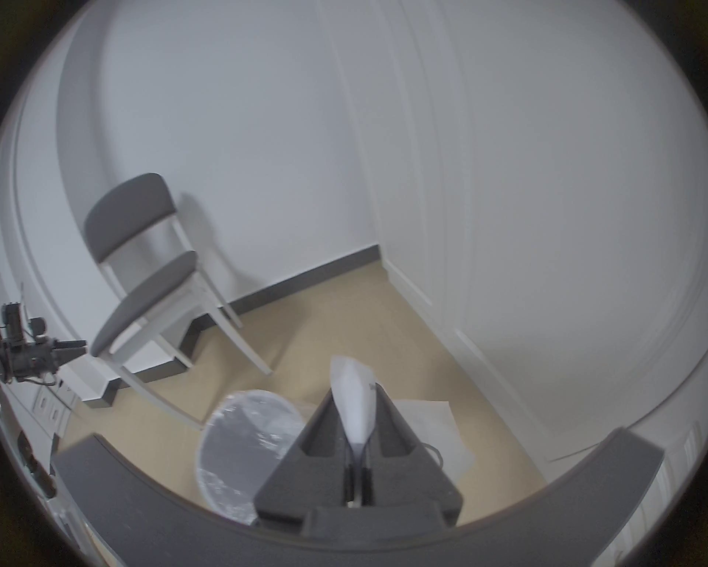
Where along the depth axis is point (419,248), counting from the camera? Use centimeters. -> It's 44.8 cm away.
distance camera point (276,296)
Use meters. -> 0.947 m from the camera.
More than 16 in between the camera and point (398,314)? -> yep
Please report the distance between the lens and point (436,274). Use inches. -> It's roughly 16.4 in from the lens.
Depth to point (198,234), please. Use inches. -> I'd estimate 26.9 in.
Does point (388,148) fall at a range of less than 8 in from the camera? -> nope
